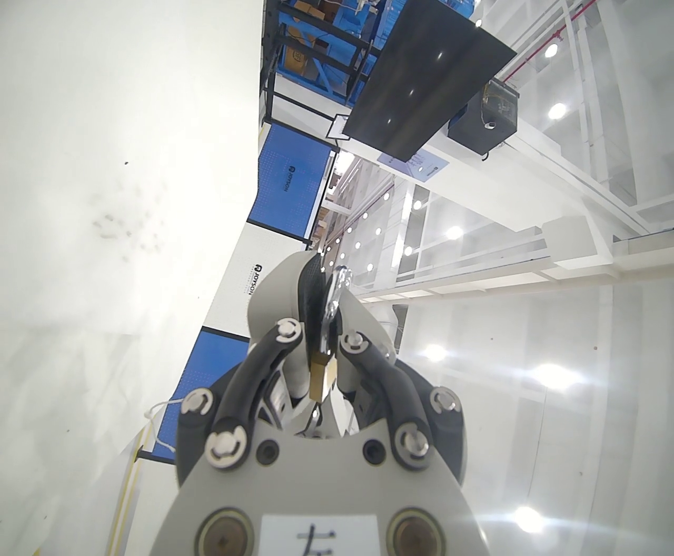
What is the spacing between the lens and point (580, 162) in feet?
13.09

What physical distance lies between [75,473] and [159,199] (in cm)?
29.6

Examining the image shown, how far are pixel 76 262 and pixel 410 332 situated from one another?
916.6 cm

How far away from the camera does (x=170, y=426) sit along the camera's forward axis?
2929 millimetres

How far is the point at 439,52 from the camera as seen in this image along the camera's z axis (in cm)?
170.6

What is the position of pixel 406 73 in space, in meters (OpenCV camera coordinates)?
(0.628, -1.619, 1.910)

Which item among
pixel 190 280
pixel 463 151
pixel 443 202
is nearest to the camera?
pixel 190 280

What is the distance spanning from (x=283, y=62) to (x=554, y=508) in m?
7.67

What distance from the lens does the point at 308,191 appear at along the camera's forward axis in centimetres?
351.7

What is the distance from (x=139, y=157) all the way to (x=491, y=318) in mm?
7782

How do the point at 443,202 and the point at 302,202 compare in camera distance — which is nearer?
the point at 302,202

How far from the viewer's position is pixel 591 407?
3837mm

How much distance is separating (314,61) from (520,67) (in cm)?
560.9

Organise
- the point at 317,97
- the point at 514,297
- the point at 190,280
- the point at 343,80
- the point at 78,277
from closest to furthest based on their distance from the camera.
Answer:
the point at 78,277, the point at 190,280, the point at 343,80, the point at 317,97, the point at 514,297

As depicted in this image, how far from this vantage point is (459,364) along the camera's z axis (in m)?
6.79

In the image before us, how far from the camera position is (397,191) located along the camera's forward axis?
338.51 inches

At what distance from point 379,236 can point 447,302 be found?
3277mm

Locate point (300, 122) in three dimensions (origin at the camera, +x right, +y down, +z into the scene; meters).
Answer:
(-0.364, -2.165, 3.447)

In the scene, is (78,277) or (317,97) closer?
(78,277)

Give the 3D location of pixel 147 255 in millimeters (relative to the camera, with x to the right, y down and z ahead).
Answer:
(-165, -22, 226)

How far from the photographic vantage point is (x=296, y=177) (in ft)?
11.47

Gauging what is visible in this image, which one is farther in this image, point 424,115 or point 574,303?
point 574,303

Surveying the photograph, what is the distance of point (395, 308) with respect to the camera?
945.9 centimetres
